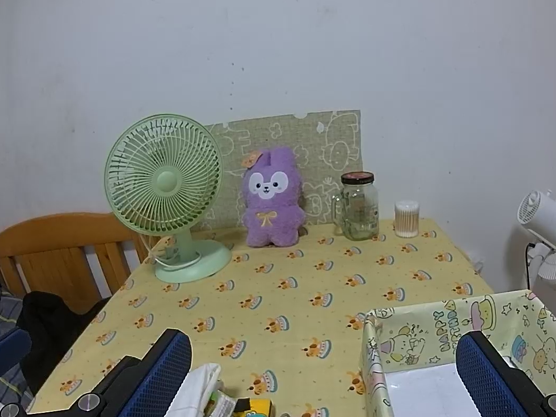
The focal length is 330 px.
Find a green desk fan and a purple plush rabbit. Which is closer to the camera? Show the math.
Green desk fan: at (162, 176), depth ~ 47.1 cm
Purple plush rabbit: at (274, 216), depth ~ 68.7 cm
Comparison: 47.1 < 68.7
Closer: green desk fan
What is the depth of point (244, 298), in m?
0.530
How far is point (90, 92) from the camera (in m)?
0.638
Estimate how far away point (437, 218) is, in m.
0.815
